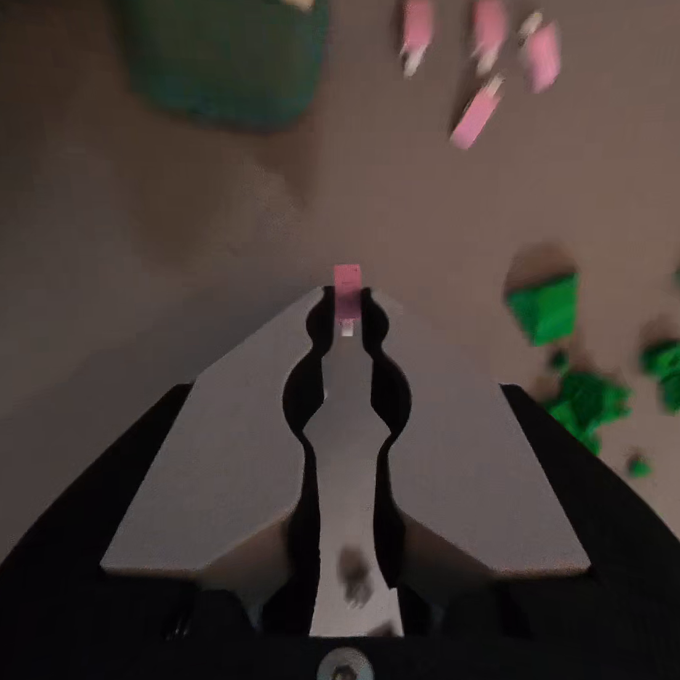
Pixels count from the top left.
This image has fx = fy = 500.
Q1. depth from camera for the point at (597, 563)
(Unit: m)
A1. Roughly 0.064 metres.

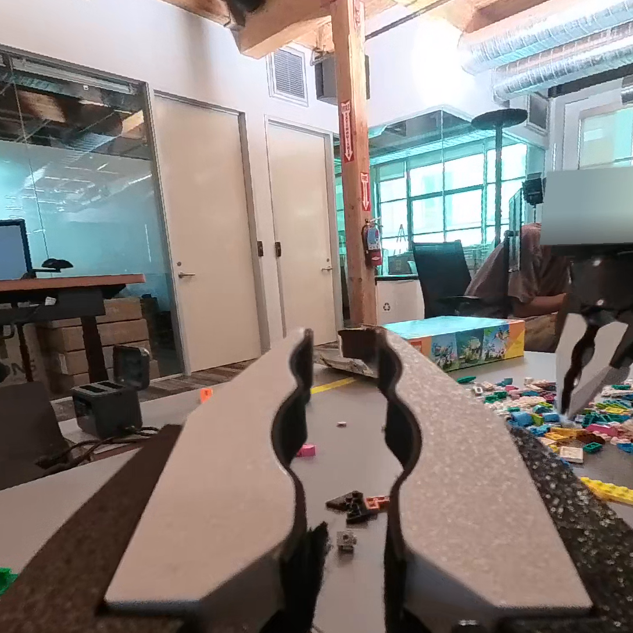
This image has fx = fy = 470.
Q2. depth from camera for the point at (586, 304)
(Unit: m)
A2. Roughly 0.445 metres.

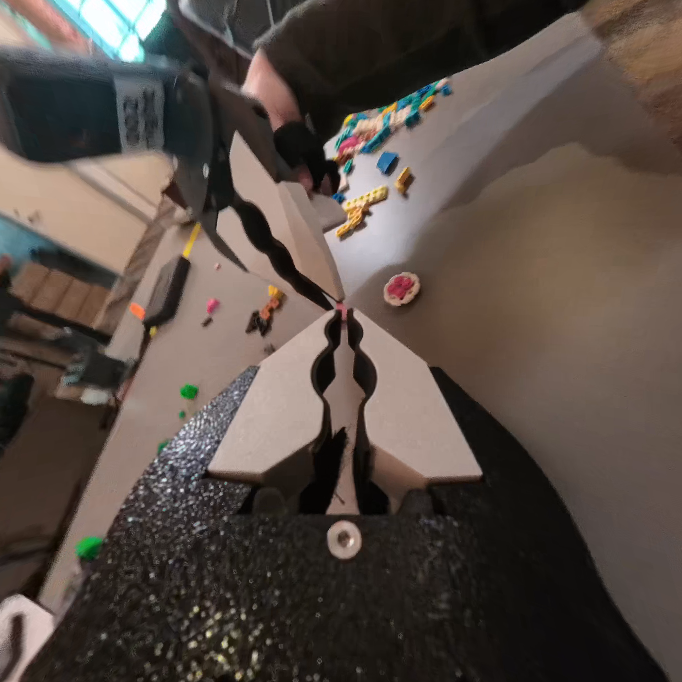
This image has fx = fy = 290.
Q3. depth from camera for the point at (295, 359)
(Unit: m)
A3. Roughly 0.099 metres.

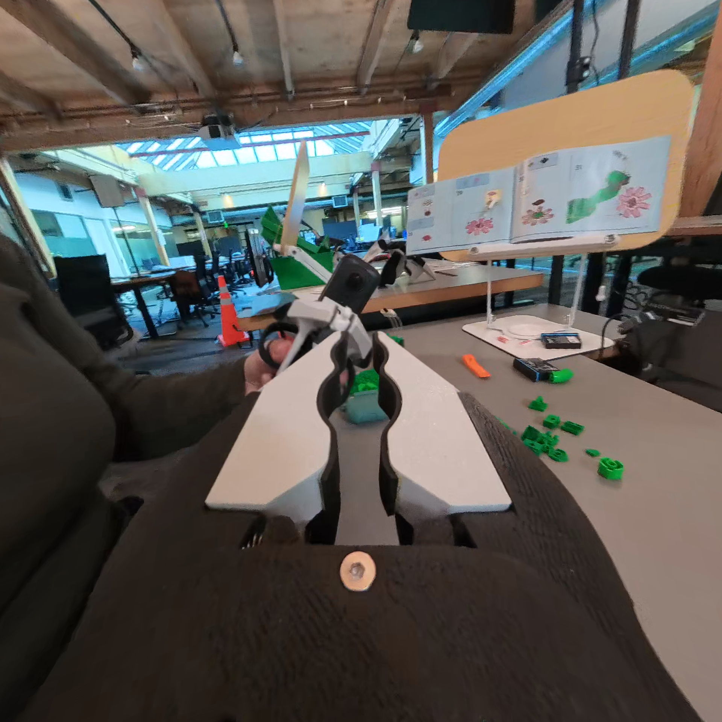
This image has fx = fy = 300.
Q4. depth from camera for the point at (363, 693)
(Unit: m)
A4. Roughly 0.038 metres.

